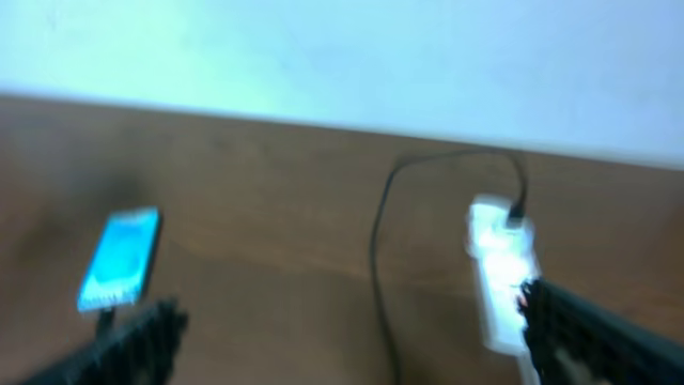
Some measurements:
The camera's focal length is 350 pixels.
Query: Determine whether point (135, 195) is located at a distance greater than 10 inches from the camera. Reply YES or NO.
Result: YES
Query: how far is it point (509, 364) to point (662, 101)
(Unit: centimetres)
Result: 53.4
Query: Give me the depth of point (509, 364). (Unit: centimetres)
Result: 34.0
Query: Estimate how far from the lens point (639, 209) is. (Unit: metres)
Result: 0.512
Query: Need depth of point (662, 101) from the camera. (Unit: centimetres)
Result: 56.6
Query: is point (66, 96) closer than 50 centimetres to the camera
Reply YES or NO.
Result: NO
